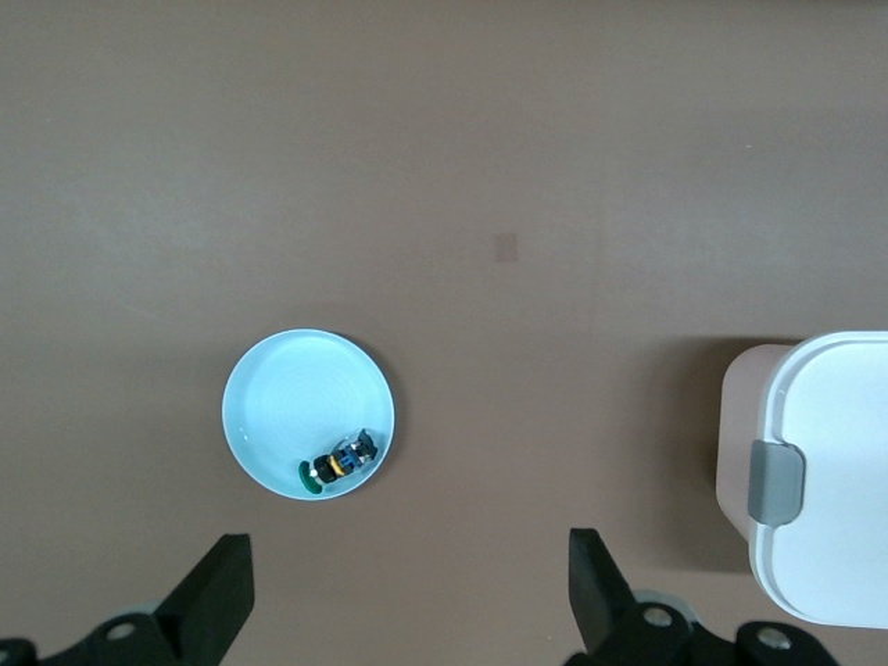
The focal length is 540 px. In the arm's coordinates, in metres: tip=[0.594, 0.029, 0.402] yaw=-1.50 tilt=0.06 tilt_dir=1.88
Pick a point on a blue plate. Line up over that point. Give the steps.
Blue plate: at (307, 387)
Where the gripper would land: (460, 358)
Gap right in the image ≈ -0.167 m
Gap up in the image ≈ -0.030 m
Image right, in the arm's axes = (cos(yaw), sin(yaw)) = (cos(-1.50), sin(-1.50)) = (0.071, -0.997)
Image up, in the arm's axes = (-sin(yaw), cos(yaw)) = (0.997, 0.071)
Move = gap right · image right + gap up · image up = -0.167 · (0.071, -0.997) + (-0.030) · (0.997, 0.071) = (-0.042, 0.164) m
Target = tip + move = (0.594, 0.029) + (-0.042, 0.164) = (0.552, 0.193) m
Distance to move = √((-0.042)² + 0.164²) = 0.169 m
Lined up before the move (within 0.02 m)? 0.169 ≥ 0.02, so no
